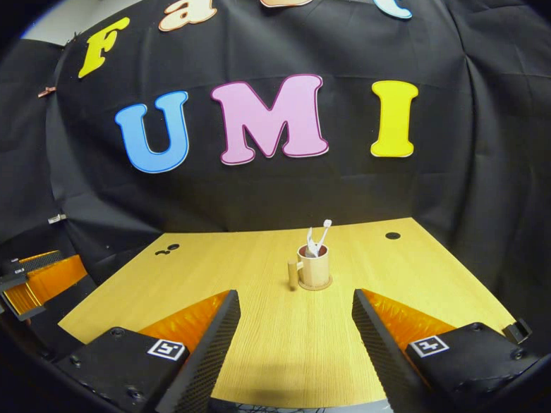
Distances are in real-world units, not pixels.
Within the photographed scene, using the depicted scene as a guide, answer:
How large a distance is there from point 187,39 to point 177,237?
3.014 ft

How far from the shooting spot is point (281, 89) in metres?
0.64

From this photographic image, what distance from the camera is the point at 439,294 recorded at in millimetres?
392

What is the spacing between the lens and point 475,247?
1.986ft

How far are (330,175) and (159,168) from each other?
634 mm

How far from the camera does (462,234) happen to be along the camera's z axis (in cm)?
68.1

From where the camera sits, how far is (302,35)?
536mm

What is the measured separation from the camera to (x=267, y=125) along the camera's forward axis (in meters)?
0.69

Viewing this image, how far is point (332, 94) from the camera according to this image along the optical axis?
2.066ft

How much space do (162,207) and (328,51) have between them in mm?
941

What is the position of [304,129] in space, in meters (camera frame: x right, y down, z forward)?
(0.092, -0.283, 0.690)

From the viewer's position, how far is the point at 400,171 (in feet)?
2.36

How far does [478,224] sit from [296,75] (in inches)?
35.71

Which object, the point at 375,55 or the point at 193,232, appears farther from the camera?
the point at 193,232

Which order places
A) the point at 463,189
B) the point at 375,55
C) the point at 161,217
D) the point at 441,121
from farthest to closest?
1. the point at 161,217
2. the point at 463,189
3. the point at 441,121
4. the point at 375,55

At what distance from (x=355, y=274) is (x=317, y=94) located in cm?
62.8

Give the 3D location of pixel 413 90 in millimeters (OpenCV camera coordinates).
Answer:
(471, -448, 575)

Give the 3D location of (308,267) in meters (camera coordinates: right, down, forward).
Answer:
(0.078, 0.166, 0.521)

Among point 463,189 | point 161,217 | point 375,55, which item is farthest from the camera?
point 161,217

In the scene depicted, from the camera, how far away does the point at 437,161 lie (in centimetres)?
67.6

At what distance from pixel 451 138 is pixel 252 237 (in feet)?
2.94

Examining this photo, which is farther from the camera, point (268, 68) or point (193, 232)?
point (193, 232)

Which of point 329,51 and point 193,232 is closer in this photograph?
point 329,51
